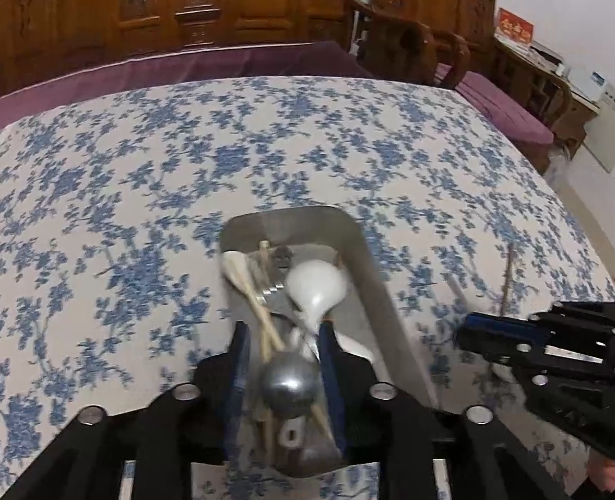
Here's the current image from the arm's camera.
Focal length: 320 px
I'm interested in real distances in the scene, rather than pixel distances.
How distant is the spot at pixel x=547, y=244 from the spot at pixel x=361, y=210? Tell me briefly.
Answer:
315 mm
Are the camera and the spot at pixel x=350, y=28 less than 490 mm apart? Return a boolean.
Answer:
False
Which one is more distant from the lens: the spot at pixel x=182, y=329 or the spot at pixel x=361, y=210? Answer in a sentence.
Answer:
That's the spot at pixel x=361, y=210.
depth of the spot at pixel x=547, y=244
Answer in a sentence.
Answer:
It's roughly 398 mm from the lens.
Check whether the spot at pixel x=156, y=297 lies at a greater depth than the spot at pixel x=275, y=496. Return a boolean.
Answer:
True
